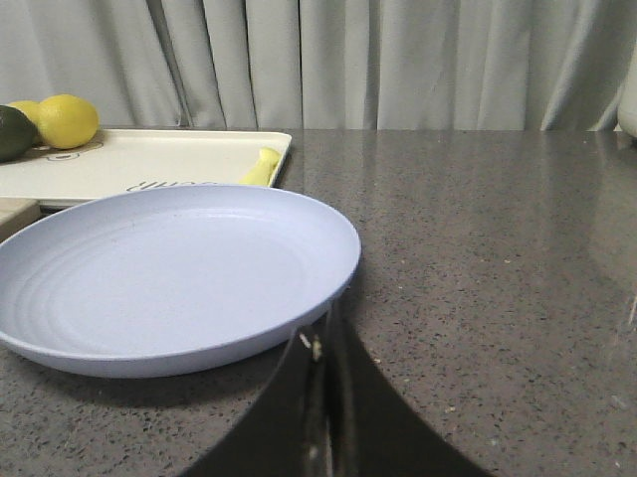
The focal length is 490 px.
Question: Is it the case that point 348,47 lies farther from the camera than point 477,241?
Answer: yep

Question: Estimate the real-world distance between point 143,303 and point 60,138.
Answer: That's roughly 392 mm.

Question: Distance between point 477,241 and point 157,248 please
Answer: Roughly 241 mm.

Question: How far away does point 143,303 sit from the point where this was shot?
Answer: Roughly 298 mm.

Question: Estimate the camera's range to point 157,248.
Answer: Around 364 mm.

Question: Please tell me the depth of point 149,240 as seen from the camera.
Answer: Estimated at 374 mm.

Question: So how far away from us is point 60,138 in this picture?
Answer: Maybe 596 mm.

